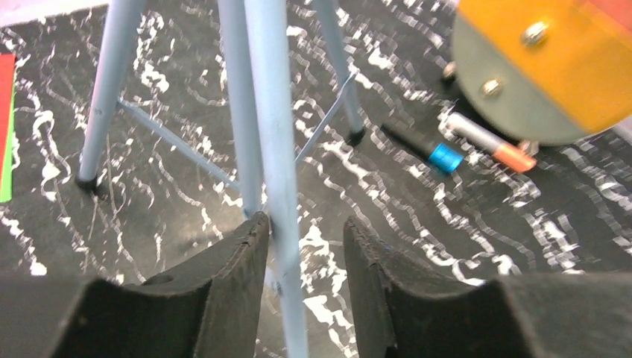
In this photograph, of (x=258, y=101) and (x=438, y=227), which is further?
(x=438, y=227)

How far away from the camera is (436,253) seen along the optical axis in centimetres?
34.0

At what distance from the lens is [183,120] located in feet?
1.256

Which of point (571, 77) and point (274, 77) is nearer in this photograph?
point (274, 77)

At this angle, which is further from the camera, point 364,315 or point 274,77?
point 274,77

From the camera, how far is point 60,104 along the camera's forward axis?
0.370 meters

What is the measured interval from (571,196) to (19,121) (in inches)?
26.02

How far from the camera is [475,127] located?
1.363 ft

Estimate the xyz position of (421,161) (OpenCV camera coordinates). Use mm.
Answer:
(138, -26, 399)

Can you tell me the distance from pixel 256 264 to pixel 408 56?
48.3 cm

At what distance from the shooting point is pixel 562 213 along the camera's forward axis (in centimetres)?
38.8

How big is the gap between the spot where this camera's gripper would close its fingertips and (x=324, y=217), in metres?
0.196

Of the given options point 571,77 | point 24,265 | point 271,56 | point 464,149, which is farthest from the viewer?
point 464,149

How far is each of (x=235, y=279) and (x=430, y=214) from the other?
32.3cm

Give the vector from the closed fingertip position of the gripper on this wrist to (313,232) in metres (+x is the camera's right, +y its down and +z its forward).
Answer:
(0.006, 0.034, 0.185)

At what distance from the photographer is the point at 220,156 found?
365 millimetres

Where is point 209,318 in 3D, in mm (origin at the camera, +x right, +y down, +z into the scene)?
(-19, 25, 59)

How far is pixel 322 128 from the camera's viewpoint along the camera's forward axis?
39.1 cm

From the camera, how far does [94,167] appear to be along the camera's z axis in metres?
0.287

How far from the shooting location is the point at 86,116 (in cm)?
36.7

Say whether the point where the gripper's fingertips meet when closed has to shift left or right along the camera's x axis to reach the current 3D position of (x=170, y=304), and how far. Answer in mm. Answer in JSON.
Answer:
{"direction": "left", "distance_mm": 17}

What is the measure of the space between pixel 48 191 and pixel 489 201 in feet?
1.575

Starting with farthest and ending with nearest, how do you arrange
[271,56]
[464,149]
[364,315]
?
[464,149] > [271,56] > [364,315]

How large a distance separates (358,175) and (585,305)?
1.135 feet

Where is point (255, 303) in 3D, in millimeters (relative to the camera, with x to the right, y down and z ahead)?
(-18, 40, 107)

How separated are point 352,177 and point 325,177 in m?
0.031

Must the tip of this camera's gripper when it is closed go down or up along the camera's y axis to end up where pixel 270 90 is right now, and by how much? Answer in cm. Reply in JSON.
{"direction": "up", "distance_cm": 5.0}
